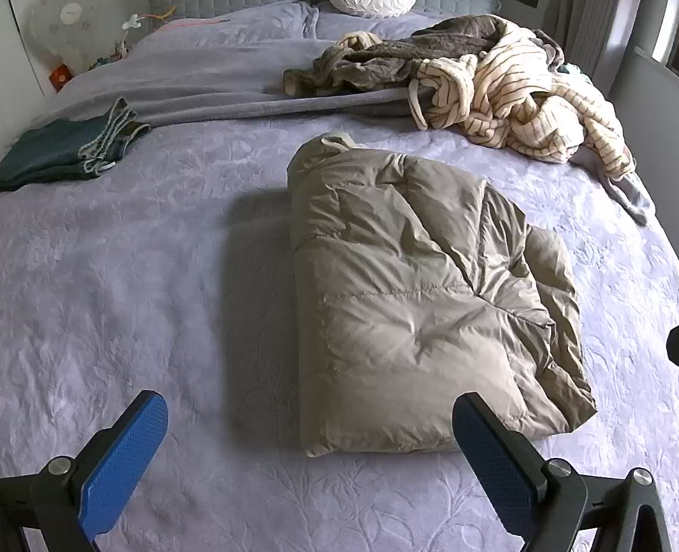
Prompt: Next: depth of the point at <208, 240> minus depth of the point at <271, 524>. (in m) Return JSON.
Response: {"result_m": 0.185}

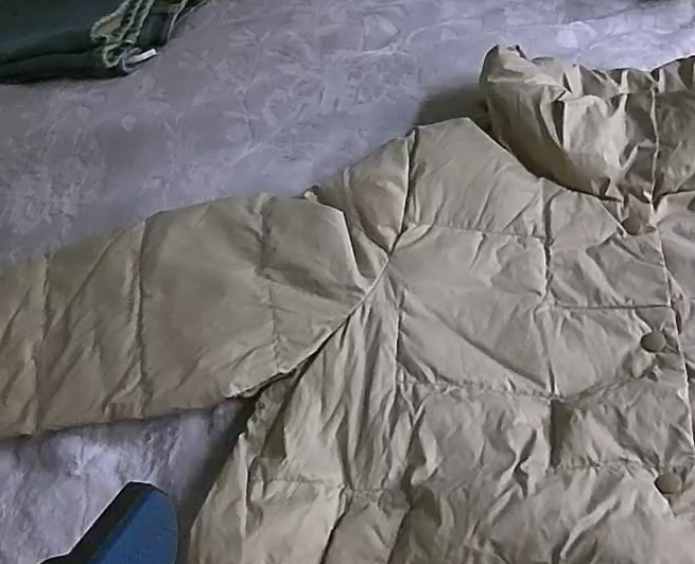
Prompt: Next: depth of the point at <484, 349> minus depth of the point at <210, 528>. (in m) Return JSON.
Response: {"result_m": 0.061}

